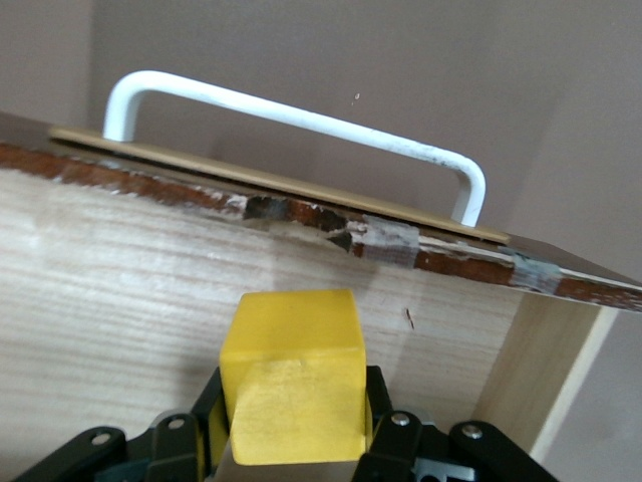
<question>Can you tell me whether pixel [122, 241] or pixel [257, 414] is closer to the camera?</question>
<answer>Pixel [257, 414].</answer>
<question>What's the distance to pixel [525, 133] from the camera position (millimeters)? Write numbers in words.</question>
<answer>Three hundred twenty-one millimetres.</answer>
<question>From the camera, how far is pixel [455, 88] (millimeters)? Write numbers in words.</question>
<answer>Three hundred three millimetres.</answer>
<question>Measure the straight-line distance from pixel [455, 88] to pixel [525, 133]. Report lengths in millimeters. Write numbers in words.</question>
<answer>Seventy-three millimetres.</answer>
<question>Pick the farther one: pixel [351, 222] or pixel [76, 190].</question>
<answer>Pixel [76, 190].</answer>
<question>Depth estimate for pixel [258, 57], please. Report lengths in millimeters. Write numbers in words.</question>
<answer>Two hundred eighty-one millimetres.</answer>
